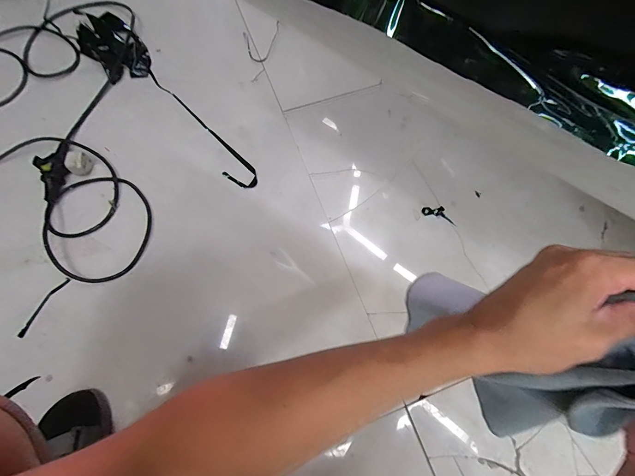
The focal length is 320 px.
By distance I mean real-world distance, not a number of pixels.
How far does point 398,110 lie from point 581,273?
59.5 centimetres

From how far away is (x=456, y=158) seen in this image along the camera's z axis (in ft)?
2.16

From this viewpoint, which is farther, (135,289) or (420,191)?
(420,191)

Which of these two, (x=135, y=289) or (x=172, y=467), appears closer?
(x=172, y=467)

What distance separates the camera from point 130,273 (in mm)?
570

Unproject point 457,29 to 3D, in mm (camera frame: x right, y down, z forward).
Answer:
(95, -142, 219)

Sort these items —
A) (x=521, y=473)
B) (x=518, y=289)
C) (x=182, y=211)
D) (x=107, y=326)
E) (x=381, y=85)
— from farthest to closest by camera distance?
1. (x=381, y=85)
2. (x=182, y=211)
3. (x=107, y=326)
4. (x=521, y=473)
5. (x=518, y=289)

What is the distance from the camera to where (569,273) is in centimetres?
18.6

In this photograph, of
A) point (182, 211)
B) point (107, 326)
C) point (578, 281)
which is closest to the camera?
point (578, 281)

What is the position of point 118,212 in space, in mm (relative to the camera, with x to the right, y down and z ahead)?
(-373, -47, 604)

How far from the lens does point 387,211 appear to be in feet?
1.99

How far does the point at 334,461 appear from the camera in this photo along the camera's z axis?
0.48 meters

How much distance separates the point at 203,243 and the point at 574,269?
1.799 ft

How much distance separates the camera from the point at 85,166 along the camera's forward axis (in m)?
0.61

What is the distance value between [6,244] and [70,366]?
0.883ft

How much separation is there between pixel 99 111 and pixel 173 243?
1.209 feet

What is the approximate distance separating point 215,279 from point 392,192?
364 millimetres

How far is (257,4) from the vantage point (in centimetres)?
75.0

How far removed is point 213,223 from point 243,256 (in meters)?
0.09

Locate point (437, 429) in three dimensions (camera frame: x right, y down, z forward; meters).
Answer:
(0.182, 0.291, 0.489)

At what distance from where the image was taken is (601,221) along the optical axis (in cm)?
61.6

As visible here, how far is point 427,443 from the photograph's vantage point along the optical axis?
0.48 m

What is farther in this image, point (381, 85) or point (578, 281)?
point (381, 85)
